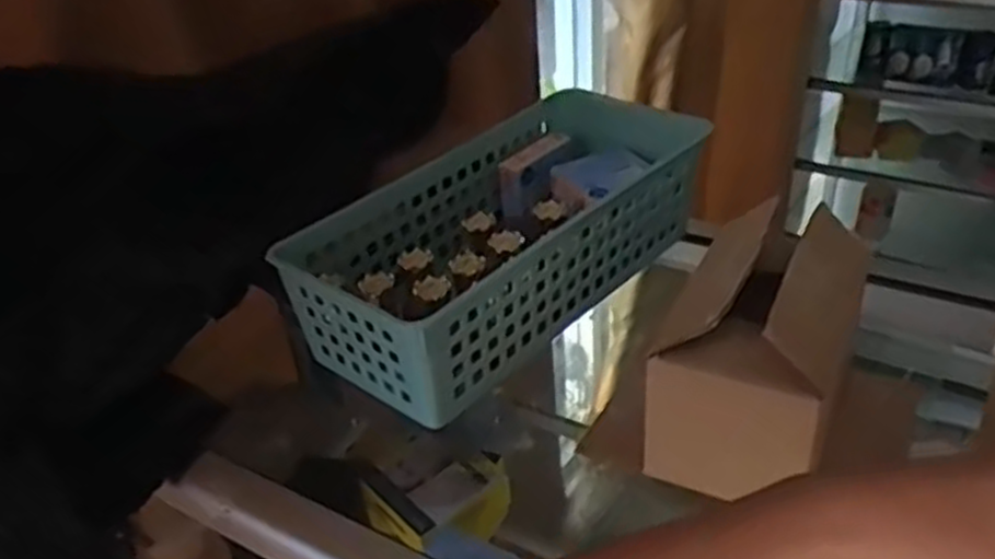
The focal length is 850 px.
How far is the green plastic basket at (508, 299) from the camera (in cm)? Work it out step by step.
Endpoints: (307, 343), (712, 126)
Physical size ≈ 30.8 cm
Size in the image = √((712 − 307)² + (343 − 126)²) = 459 px
Distance = focal length × physical size / size in the image = 850 × 30.8 / 459 = 57.0 cm
